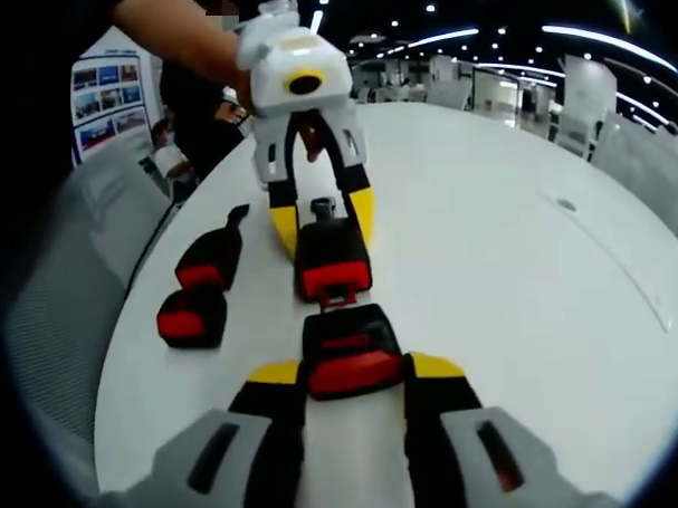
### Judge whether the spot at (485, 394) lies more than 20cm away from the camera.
No

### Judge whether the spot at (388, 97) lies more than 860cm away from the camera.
No

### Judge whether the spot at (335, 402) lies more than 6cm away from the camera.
Yes

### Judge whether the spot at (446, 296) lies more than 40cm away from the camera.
No

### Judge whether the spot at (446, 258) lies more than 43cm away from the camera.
No

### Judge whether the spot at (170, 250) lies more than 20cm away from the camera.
Yes

